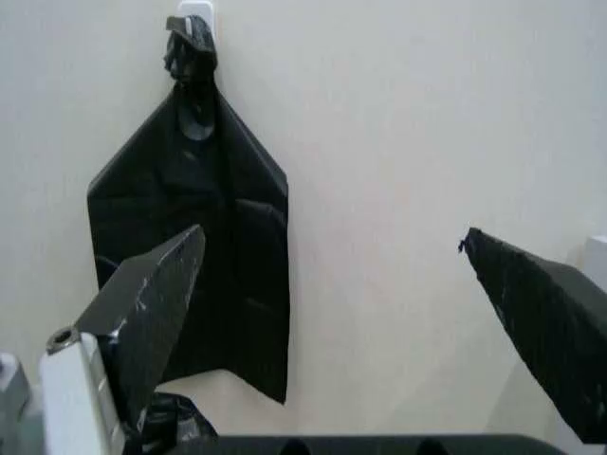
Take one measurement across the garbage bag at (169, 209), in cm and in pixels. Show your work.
Actual size ≈ 27.6 cm
Opposite edges: (88, 210), (287, 208)
Size in the image = √((287 − 88)² + (210 − 208)²) = 199 px
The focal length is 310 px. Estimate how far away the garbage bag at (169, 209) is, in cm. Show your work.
Distance = focal length × actual size ÷ size in the image = 310 × 27.6 ÷ 199 = 43.0 cm
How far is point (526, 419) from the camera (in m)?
0.530
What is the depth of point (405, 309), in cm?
50.1
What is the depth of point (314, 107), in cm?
45.2
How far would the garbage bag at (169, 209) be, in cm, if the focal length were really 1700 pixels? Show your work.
Distance = focal length × actual size ÷ size in the image = 1700 × 27.6 ÷ 199 = 235.8 cm
